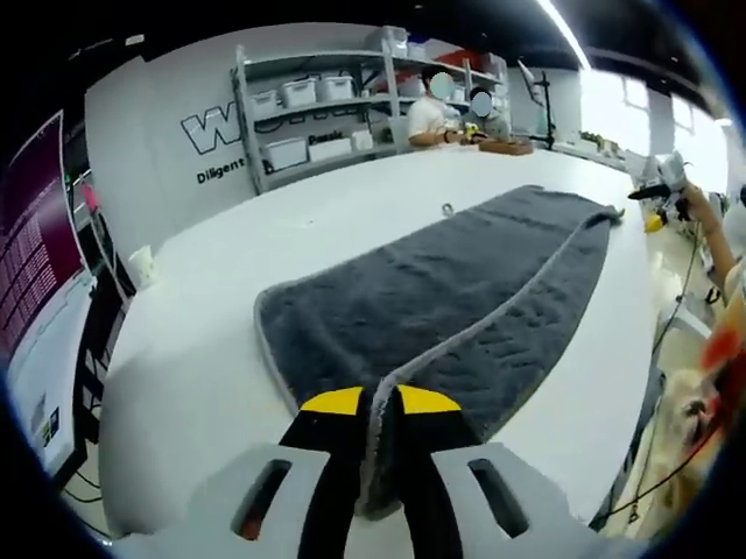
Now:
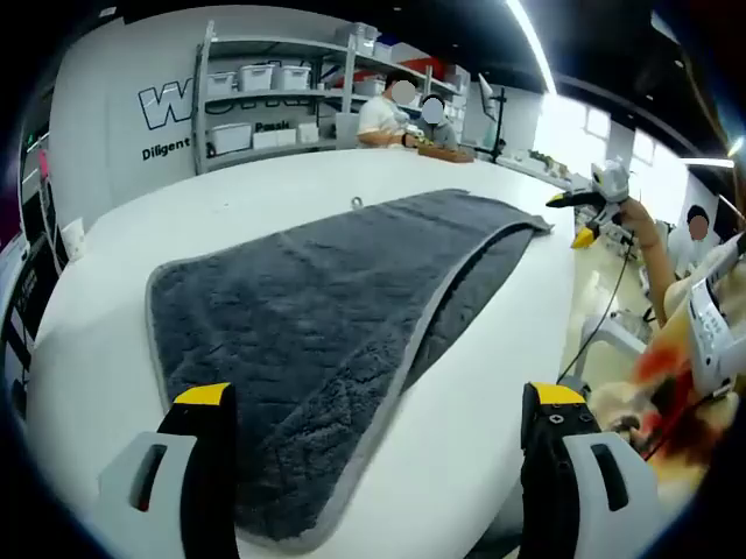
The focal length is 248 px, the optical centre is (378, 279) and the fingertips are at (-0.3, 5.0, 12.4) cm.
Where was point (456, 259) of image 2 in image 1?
[556, 260]
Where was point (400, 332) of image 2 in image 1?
[529, 337]
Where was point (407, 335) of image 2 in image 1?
[534, 339]
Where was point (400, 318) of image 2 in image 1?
[526, 323]
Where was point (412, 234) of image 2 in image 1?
[511, 239]
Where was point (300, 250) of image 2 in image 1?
[414, 264]
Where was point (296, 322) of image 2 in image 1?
[435, 337]
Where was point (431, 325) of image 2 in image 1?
[552, 327]
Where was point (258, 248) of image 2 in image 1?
[367, 265]
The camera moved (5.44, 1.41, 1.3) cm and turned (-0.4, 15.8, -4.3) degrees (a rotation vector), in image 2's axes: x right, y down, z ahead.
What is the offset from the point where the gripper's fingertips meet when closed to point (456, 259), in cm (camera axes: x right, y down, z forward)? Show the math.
Match in image 1: (556, 260)
Lens distortion: too large to triangulate
Depth ≈ 30.0 cm
Right of the camera ≈ 9.8 cm
Down from the camera ≈ -2.6 cm
From the fingertips = (right, down, depth) - fingertips = (9.8, -2.6, 30.0) - (-0.3, 5.0, 12.4) = (10.1, -7.6, 17.6) cm
Is that point where the fingertips would close? no
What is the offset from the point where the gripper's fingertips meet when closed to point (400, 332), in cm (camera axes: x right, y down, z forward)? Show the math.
Match in image 1: (529, 337)
Lens distortion: too large to triangulate
Depth ≈ 19.1 cm
Right of the camera ≈ 1.8 cm
Down from the camera ≈ 4.2 cm
From the fingertips = (right, down, depth) - fingertips = (1.8, 4.2, 19.1) - (-0.3, 5.0, 12.4) = (2.1, -0.8, 6.7) cm
Is that point where the fingertips would close? no
